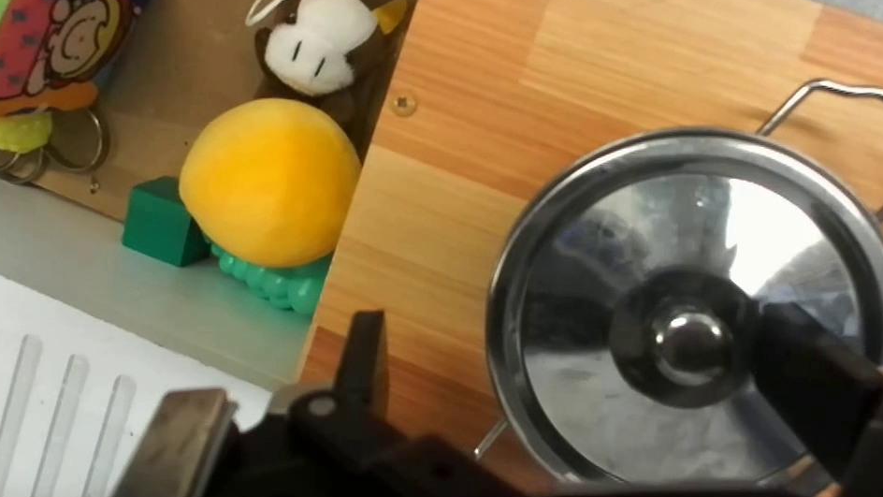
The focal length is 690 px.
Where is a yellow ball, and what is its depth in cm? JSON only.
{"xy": [268, 176], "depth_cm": 24.5}
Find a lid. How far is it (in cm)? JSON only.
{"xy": [693, 227], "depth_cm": 15.4}
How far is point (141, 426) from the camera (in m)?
0.24
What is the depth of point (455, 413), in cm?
22.0
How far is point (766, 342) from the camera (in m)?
0.15
